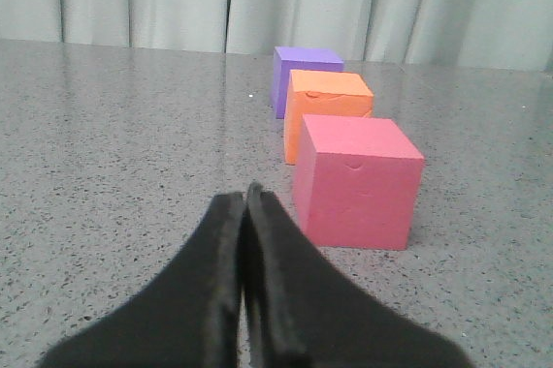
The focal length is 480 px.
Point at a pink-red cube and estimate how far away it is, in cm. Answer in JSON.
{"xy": [357, 173], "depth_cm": 26.4}
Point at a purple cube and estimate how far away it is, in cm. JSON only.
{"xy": [288, 58], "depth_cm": 45.4}
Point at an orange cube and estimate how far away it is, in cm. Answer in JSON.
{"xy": [316, 92], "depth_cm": 35.8}
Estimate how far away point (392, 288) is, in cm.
25.2
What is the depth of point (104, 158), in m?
0.364
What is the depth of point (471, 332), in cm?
22.7
